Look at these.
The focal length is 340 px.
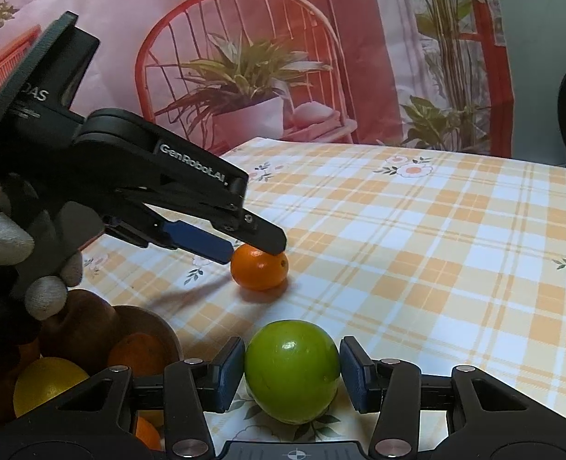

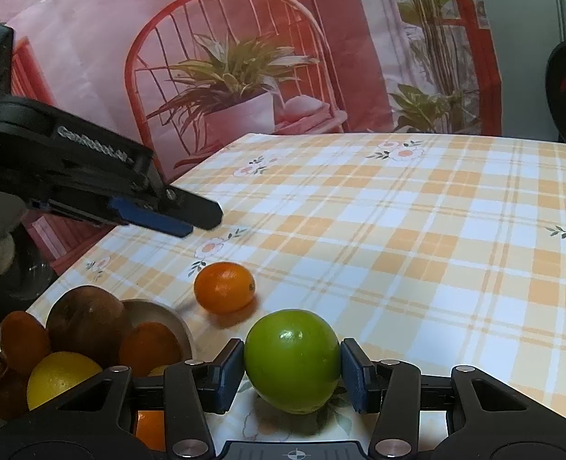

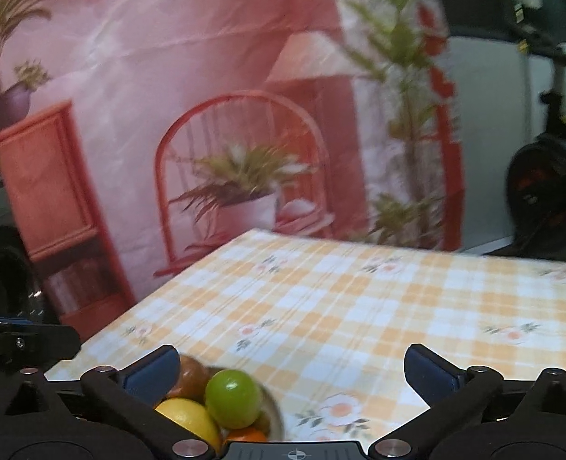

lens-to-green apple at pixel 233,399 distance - 23.0 cm
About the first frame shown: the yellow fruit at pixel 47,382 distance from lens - 13.7 cm
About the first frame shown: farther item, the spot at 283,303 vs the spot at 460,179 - the spot at 460,179
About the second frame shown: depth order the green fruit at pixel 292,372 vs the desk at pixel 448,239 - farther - the desk
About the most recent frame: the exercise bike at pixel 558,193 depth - 97.7 cm
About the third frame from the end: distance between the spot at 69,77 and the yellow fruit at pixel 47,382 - 15.5 cm
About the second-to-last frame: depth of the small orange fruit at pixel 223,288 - 21.4 cm
